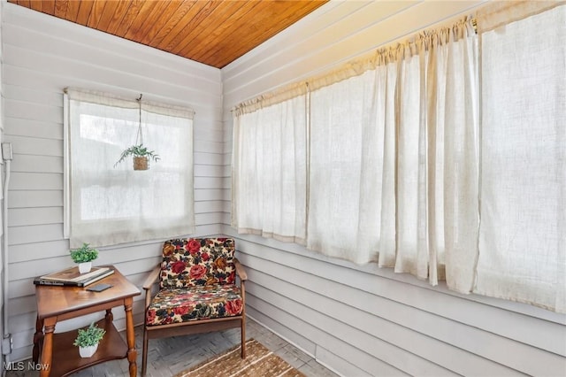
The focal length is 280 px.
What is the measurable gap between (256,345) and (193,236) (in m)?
1.27

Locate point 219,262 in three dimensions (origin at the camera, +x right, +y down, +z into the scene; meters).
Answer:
(-0.61, 0.72, 2.74)

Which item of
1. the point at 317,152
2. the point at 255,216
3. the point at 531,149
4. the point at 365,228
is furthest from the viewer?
the point at 255,216

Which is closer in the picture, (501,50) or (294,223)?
(501,50)

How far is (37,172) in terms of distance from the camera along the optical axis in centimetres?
218

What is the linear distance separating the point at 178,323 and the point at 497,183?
214 centimetres

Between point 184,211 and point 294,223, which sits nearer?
point 294,223

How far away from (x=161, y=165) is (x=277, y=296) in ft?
5.44

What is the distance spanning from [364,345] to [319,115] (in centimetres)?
159

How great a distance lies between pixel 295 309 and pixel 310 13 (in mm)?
2363

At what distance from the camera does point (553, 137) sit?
1121mm

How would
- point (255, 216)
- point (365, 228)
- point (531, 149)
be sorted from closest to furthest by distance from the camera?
point (531, 149), point (365, 228), point (255, 216)

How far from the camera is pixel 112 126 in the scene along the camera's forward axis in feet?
8.18

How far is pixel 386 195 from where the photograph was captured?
1.62m

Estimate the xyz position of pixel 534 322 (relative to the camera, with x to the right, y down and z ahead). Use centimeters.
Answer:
(107, 57, 120)

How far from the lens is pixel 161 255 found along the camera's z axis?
2799 mm

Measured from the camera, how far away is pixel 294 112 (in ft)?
7.42

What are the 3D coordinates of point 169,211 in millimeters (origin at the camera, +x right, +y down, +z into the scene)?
(-1131, 224, 2805)

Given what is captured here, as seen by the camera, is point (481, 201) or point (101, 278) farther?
point (101, 278)

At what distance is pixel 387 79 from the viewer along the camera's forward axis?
1.63 metres

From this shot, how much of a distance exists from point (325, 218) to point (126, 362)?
187 centimetres

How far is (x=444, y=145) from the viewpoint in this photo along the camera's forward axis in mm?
1396

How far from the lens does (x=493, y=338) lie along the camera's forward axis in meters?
1.31
